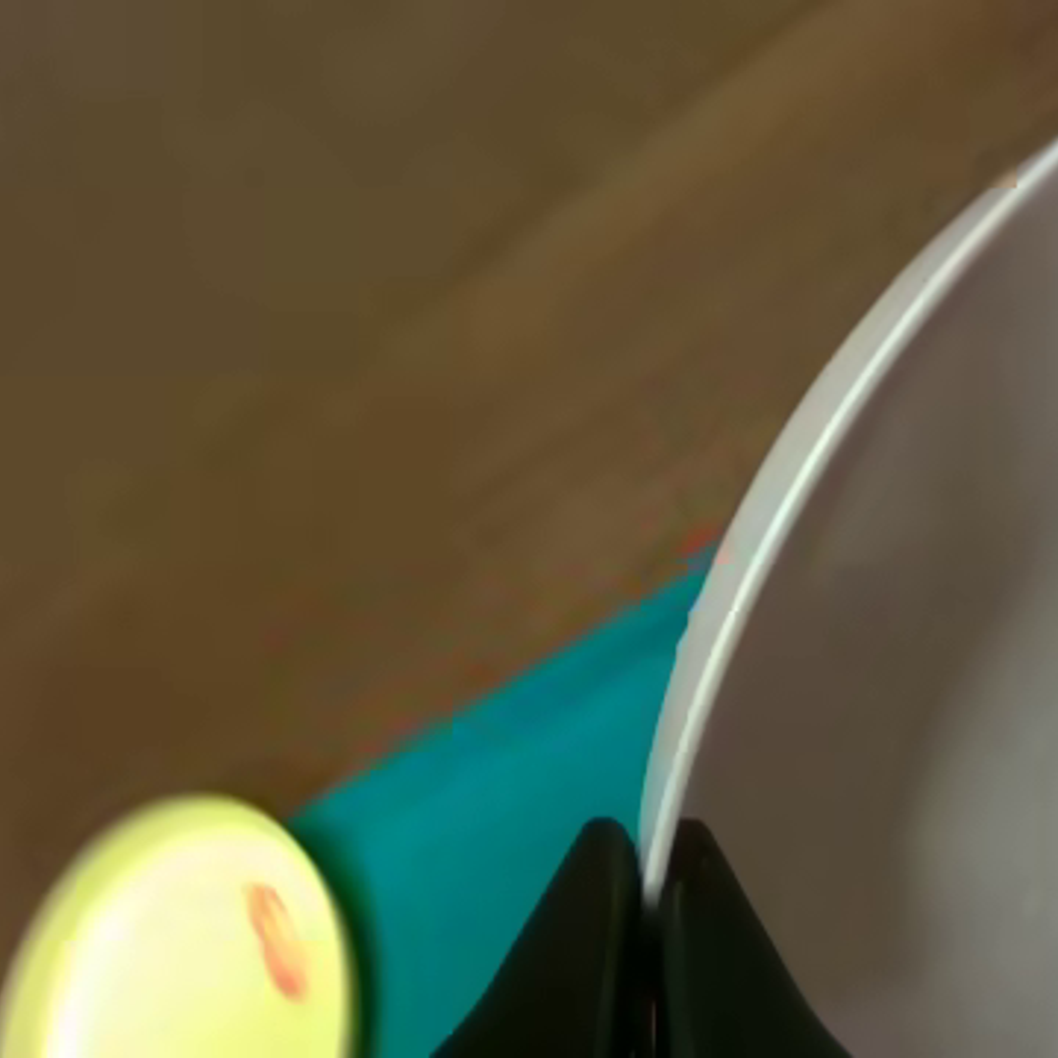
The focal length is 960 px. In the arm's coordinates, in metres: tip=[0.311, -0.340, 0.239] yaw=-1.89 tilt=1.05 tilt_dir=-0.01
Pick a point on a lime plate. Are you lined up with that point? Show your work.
Lime plate: at (183, 941)
Where the gripper would land if it went straight down: (1019, 1005)
Offset right in the picture ≈ -0.358 m
Offset up in the picture ≈ 0.033 m
Picture right, in the arm's axes = (cos(yaw), sin(yaw)) = (cos(-1.89), sin(-1.89)) = (-0.314, -0.949)
Picture up, in the arm's axes = (-sin(yaw), cos(yaw)) = (0.949, -0.314)
Move = offset right * picture right + offset up * picture up = -0.358 * (-0.314, -0.949) + 0.033 * (0.949, -0.314) = (0.144, 0.329) m
New position = tip + move = (0.311, -0.340) + (0.144, 0.329) = (0.455, -0.011) m
Length of the move = sqrt(0.144^2 + 0.329^2) = 0.359 m
Lined up (within 0.02 m)? 0.359 >= 0.02, so no
